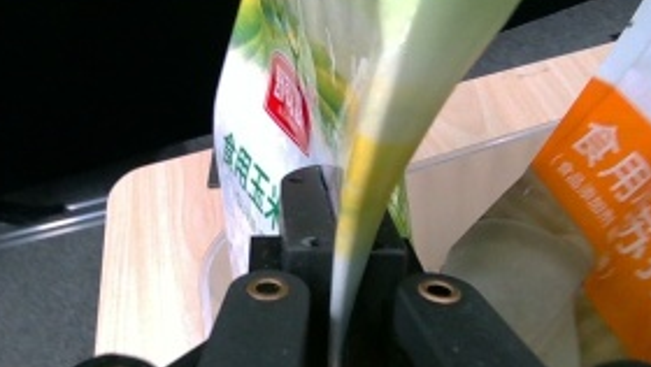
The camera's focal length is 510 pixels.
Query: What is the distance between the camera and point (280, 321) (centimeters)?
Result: 6.5 cm.
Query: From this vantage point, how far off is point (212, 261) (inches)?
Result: 7.4 in.
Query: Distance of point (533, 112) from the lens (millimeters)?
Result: 330 mm.
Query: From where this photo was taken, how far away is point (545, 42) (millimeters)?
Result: 1092 mm.
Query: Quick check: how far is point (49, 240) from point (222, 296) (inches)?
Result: 44.7 in.
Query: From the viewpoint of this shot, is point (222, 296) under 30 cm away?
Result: Yes.
